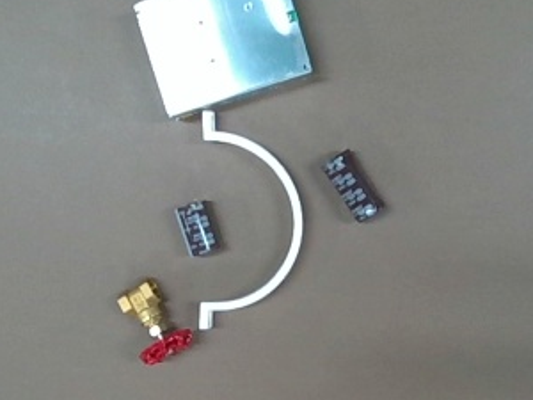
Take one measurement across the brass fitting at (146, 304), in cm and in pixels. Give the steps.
True size ≈ 4.5 cm
Edges: (132, 290), (166, 324)
Size in the image = sqrt((166 - 132)^2 + (324 - 290)^2) = 48 px
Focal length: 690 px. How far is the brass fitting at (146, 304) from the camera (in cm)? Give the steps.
Depth = focal length * true size / size in the image = 690 * 4.5 / 48 = 64.7 cm
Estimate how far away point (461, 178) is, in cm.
62.9
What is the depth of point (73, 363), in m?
0.670
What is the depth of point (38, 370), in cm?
67.2
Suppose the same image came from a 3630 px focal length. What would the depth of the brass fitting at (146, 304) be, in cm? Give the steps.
Depth = focal length * true size / size in the image = 3630 * 4.5 / 48 = 340.3 cm
